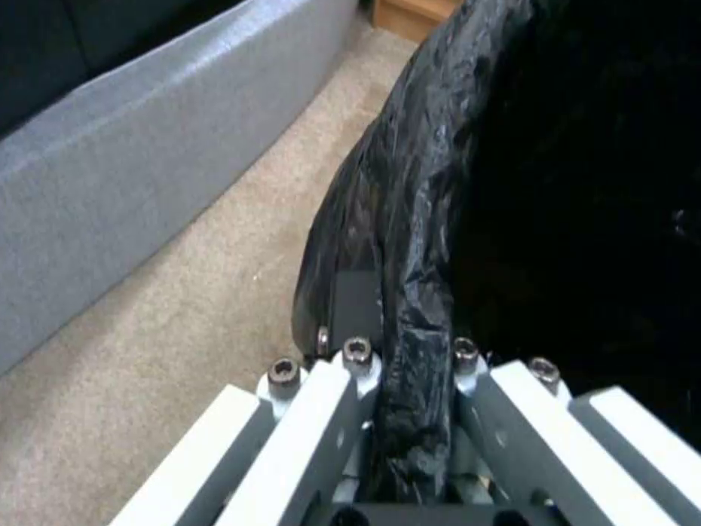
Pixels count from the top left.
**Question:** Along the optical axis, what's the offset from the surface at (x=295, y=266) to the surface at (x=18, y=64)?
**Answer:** -22.4 centimetres

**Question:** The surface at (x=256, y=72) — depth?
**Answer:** 52.5 centimetres

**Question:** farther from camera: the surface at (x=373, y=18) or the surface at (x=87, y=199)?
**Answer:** the surface at (x=373, y=18)

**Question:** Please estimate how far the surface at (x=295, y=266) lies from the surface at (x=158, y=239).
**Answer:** 18.5 centimetres

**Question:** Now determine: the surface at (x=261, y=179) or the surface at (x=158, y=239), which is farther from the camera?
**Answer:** the surface at (x=261, y=179)

